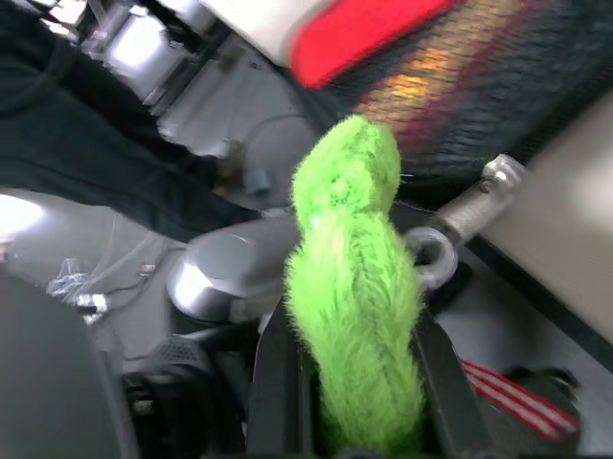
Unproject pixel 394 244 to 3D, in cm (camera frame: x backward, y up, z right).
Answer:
(-6.4, -0.2, 1.6)

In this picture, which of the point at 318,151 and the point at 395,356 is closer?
the point at 395,356

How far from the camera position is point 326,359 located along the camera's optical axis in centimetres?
6.1

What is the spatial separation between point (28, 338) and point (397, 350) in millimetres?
118

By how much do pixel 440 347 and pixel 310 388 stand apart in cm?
2.6

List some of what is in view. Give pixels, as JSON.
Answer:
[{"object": "metal ring", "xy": [433, 256]}]

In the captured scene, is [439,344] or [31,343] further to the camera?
[31,343]

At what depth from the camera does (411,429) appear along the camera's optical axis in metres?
0.061

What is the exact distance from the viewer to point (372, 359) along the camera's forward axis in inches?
2.37

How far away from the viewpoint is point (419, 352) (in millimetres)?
69

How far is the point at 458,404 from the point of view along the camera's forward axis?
0.199 feet

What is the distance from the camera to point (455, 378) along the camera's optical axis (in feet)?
0.213

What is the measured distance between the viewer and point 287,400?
61 mm

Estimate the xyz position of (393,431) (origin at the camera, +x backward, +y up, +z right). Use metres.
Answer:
(-0.060, -0.032, 0.015)

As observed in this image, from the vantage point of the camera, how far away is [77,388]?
0.119 m

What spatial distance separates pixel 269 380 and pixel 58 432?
0.084 metres
